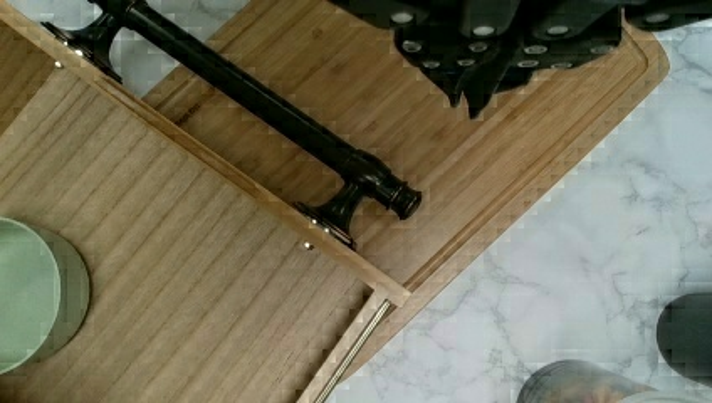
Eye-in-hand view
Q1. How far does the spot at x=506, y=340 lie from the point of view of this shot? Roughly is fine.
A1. 43cm

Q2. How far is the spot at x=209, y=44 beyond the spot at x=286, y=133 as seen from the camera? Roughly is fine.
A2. 9cm

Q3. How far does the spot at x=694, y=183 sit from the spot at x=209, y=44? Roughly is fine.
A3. 44cm

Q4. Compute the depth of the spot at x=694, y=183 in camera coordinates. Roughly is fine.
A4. 44cm

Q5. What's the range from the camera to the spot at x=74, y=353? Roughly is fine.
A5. 42cm

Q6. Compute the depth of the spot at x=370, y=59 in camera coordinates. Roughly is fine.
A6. 45cm

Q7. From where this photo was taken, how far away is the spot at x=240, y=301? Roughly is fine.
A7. 42cm

